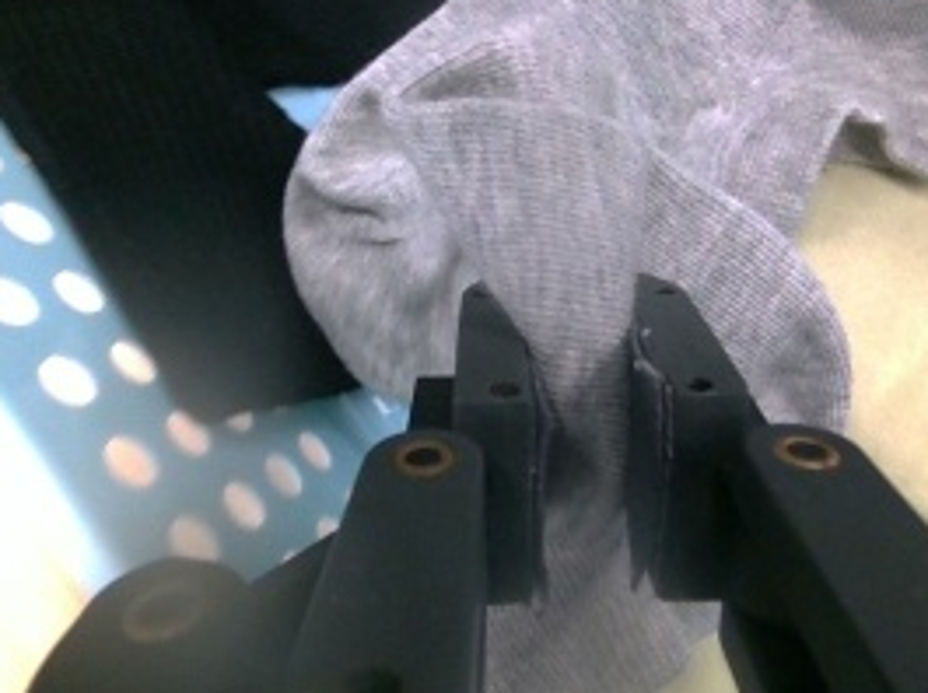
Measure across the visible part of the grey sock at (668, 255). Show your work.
Actual size ≈ 8.5 cm
Edges: (377, 67), (845, 369)
Apparent size = √((845 - 377)² + (369 - 67)²) = 557 px
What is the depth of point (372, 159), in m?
0.13
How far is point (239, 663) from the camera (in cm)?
5.3
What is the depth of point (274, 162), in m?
0.16
